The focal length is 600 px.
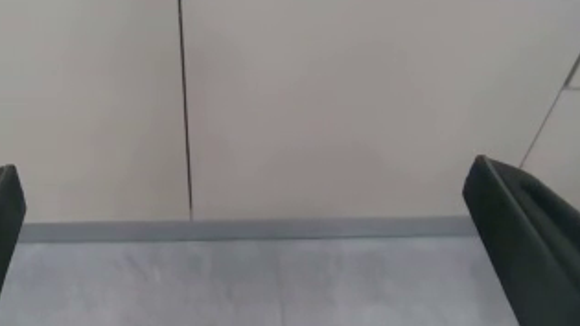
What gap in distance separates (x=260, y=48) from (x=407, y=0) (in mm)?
153

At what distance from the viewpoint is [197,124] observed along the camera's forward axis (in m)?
0.709

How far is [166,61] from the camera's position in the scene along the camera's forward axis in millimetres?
639

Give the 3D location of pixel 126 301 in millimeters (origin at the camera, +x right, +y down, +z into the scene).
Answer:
(-249, 211, 875)

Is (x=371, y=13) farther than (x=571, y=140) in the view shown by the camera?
No

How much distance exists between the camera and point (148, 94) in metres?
0.669

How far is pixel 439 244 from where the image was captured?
3.286 feet

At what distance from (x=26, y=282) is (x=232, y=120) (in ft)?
1.473

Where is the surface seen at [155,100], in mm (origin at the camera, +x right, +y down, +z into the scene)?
(-154, -73, 676)

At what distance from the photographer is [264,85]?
2.230 feet

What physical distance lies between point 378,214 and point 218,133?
0.280 metres

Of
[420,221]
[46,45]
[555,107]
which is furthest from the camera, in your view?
[420,221]

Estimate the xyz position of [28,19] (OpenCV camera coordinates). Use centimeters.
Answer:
(-26.4, -14.7, 58.2)

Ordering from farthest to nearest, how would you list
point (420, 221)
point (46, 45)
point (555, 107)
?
point (420, 221), point (555, 107), point (46, 45)

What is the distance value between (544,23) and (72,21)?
1.587 ft

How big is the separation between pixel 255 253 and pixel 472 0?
1.663ft

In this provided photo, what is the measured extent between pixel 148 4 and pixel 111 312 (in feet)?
1.595

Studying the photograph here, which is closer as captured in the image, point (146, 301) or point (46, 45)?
point (46, 45)

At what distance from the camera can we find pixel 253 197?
818 millimetres

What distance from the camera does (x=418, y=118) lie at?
741 millimetres

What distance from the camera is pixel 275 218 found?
857 millimetres

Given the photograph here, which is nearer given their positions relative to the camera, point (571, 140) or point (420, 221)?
point (571, 140)

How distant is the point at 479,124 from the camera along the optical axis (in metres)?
0.759
